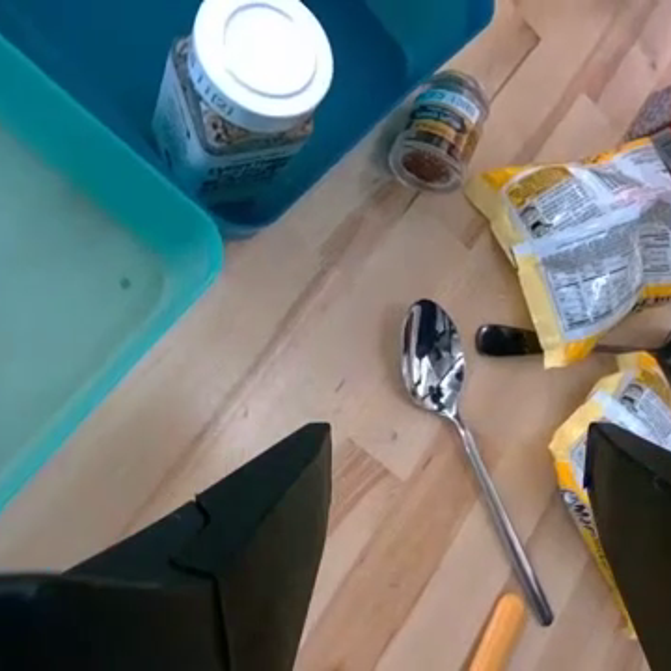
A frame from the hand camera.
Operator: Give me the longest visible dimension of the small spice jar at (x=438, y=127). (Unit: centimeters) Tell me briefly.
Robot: Roughly 6.3 cm at its longest.
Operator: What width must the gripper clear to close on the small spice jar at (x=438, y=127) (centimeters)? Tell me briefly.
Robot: Around 3.7 cm across.
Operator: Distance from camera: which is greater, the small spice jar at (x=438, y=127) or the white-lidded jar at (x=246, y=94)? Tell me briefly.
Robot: I'd go with the small spice jar.
